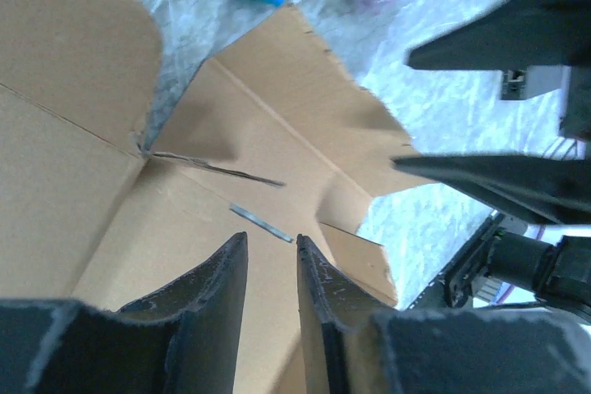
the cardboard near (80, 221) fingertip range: 100mm
